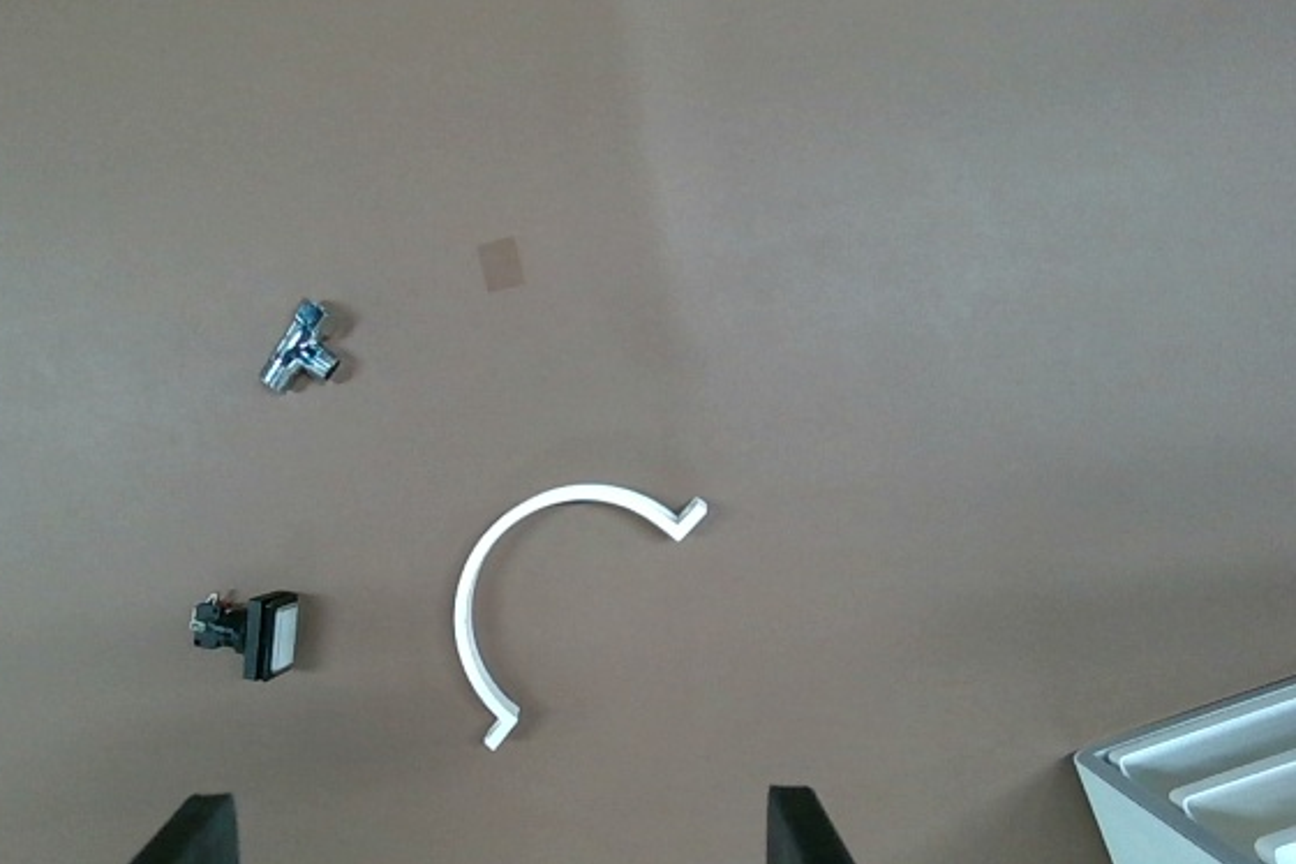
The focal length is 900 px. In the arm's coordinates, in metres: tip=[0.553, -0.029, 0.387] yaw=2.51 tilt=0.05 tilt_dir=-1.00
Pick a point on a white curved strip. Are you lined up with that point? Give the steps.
White curved strip: pixel (678, 527)
Spot straight below the gripper: (576, 524)
Offset right in the image ≈ 0.061 m
Offset up in the image ≈ -0.001 m
Image right, in the arm's axes = (cos(yaw), sin(yaw)) = (cos(2.51), sin(2.51)) = (-0.807, 0.590)
Image up, in the arm's axes = (-sin(yaw), cos(yaw)) = (-0.590, -0.807)
Move = offset right · image right + offset up · image up = 0.061 · (-0.807, 0.590) + (-0.001) · (-0.590, -0.807) = (-0.049, 0.037) m
New position = tip + move = (0.553, -0.029) + (-0.049, 0.037) = (0.504, 0.008) m
Length of the move = √((-0.049)² + 0.037²) = 0.061 m
Lined up (within 0.02 m)? 0.061 ≥ 0.02, so no
